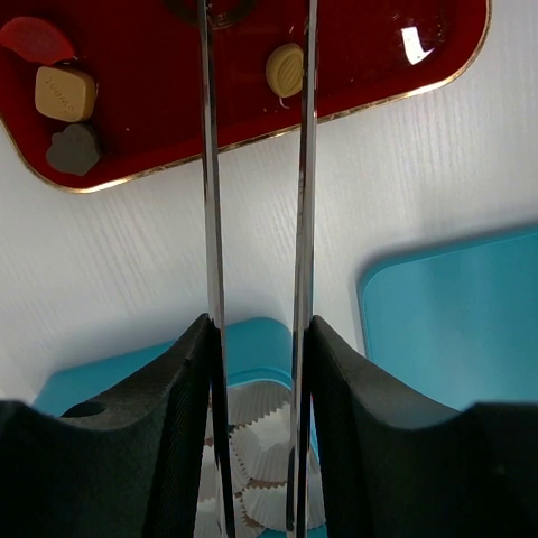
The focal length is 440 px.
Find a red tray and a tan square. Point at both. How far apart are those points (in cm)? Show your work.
Red tray: at (138, 47), depth: about 21.8 cm
Tan square: at (65, 92), depth: about 21.5 cm
Gap across the image: about 4.2 cm
Depth gap = 21.8 - 21.5 = 0.3 cm
Straight-line distance = sqrt(gap across the image^2 + depth gap^2) = sqrt(4.2^2 + 0.3^2) = 4.2 cm
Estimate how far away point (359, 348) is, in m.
0.306
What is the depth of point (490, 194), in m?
0.261
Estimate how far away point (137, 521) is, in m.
0.066
